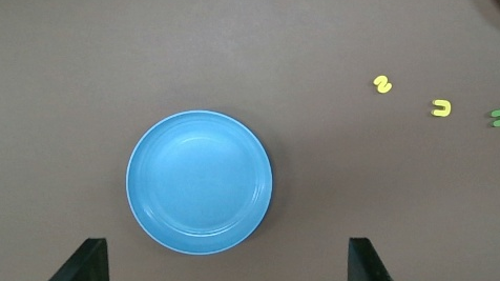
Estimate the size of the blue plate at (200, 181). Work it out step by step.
Real span: about 19.7 cm
Edge pixels: (126, 182), (271, 182)
Span in the image = 271 - 126 = 145 px
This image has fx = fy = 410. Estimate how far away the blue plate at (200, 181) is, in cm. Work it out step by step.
Depth = focal length * real span / span in the image = 410 * 19.7 / 145 = 55.7 cm
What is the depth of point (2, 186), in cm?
57.1
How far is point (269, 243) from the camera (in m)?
0.581
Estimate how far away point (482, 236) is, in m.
0.587
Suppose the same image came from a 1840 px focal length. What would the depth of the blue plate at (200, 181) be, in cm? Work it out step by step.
Depth = focal length * real span / span in the image = 1840 * 19.7 / 145 = 250.0 cm
